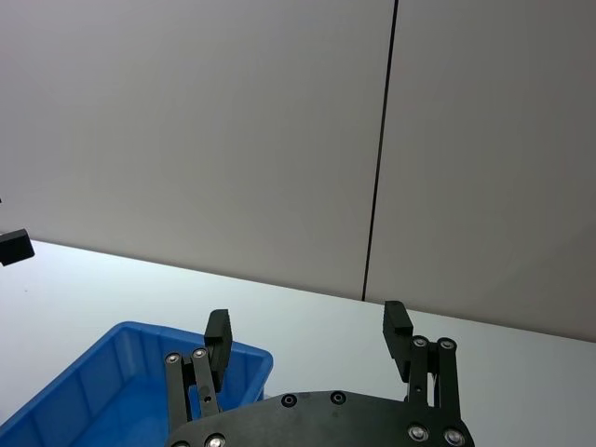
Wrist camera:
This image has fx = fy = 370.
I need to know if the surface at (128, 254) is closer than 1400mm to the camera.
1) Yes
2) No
1) Yes
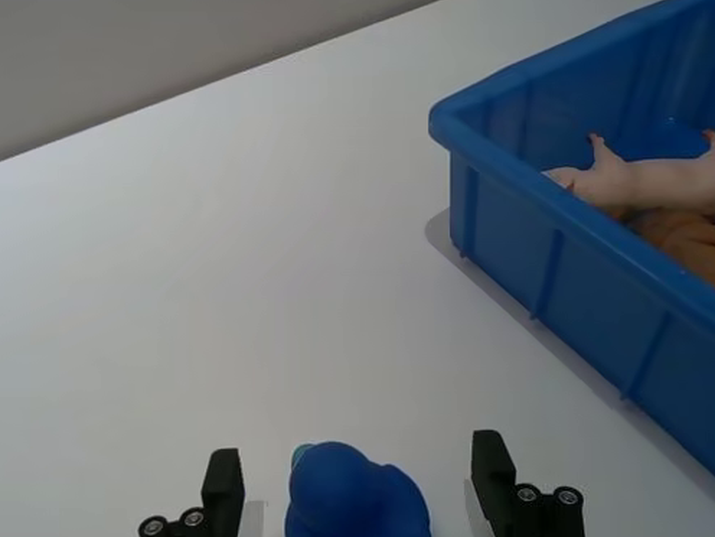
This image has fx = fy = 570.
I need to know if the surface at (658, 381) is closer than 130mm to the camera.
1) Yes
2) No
2) No
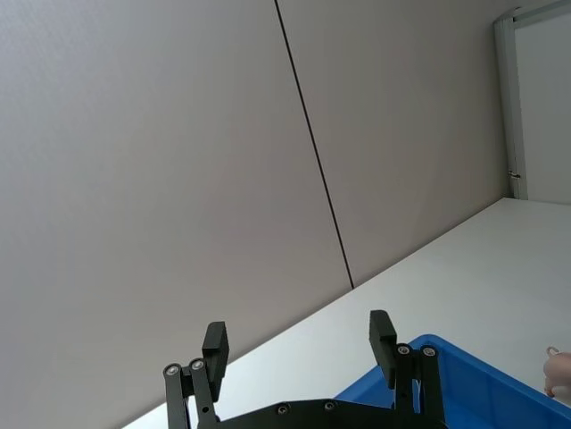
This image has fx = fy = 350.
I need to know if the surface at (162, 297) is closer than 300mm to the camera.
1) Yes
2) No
2) No
